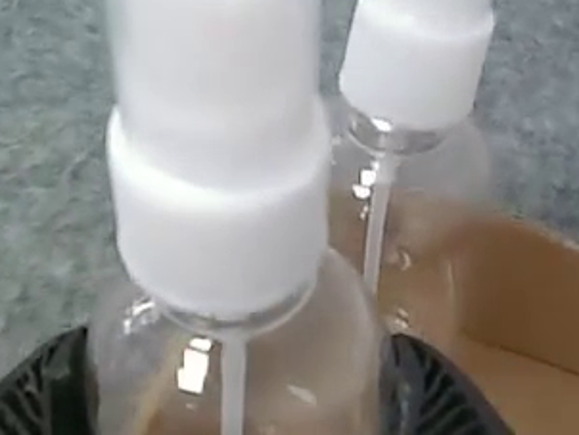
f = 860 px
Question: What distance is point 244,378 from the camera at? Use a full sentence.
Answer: Along the camera's viewing axis, point 244,378 is 11.5 centimeters out.

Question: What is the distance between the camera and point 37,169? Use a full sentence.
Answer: Seen from the camera, point 37,169 lies at a depth of 28.7 centimeters.

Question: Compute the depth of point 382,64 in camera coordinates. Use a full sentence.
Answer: Relative to the camera, point 382,64 sits at a depth of 14.2 centimeters.

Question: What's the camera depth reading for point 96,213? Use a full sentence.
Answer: The distance from the camera to point 96,213 is 27.6 centimeters.

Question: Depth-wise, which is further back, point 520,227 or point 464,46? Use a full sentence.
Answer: Between point 520,227 and point 464,46, the more distant from the lens is point 520,227.

